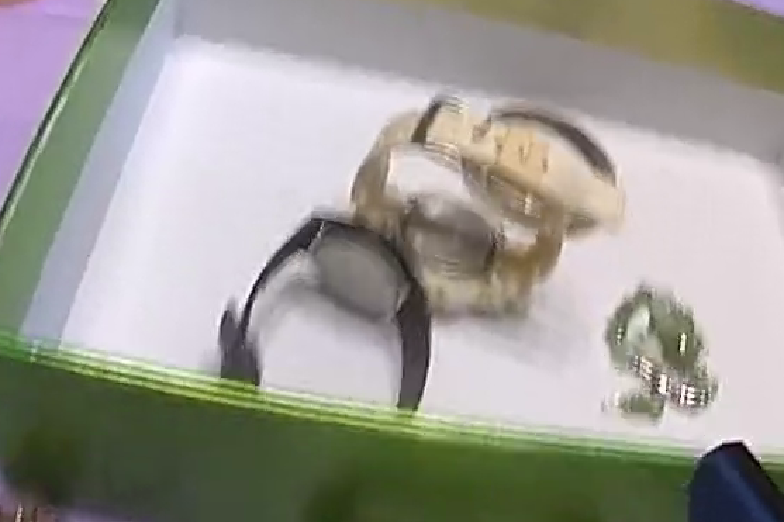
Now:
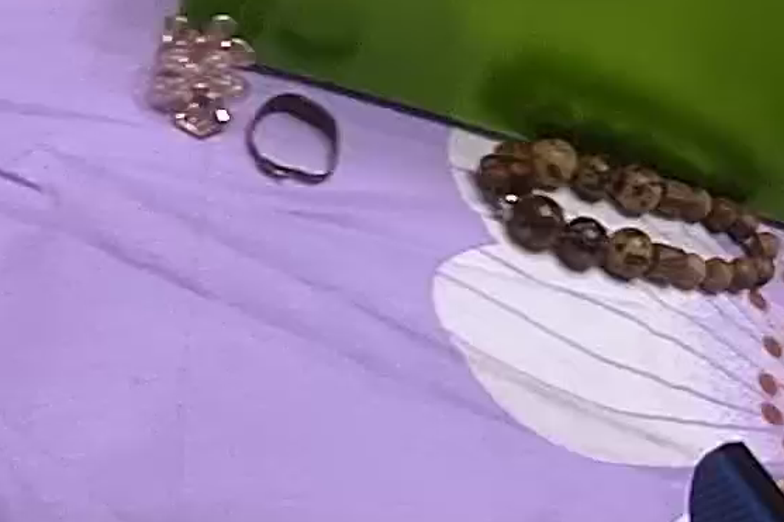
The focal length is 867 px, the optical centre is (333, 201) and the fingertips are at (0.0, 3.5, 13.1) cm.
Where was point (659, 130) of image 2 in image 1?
out of view
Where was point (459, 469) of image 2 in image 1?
out of view
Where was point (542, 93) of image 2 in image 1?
[362, 513]
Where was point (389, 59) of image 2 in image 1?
[207, 496]
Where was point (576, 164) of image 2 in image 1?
out of view
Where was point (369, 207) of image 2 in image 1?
out of view
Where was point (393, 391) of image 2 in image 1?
out of view
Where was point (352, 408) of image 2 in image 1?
out of view
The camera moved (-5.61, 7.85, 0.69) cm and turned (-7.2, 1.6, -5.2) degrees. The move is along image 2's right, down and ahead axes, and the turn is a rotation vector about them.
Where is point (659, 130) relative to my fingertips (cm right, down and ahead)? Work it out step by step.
Match in image 1: out of view, so can't triangulate
Estimated depth ≈ 19.6 cm
Right of the camera ≈ 7.8 cm
Down from the camera ≈ -1.7 cm
From the fingertips = (right, down, depth) − fingertips = (7.8, -1.7, 19.6) − (0.0, 3.5, 13.1) = (7.8, -5.2, 6.5) cm
Between the fingers? no
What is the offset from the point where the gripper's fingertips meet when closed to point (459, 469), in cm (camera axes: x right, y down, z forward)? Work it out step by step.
Match in image 1: out of view, so can't triangulate
Estimated depth ≈ 15.3 cm
Right of the camera ≈ 2.3 cm
Down from the camera ≈ 4.9 cm
From the fingertips = (right, down, depth) − fingertips = (2.3, 4.9, 15.3) − (0.0, 3.5, 13.1) = (2.3, 1.4, 2.2) cm
Between the fingers? no
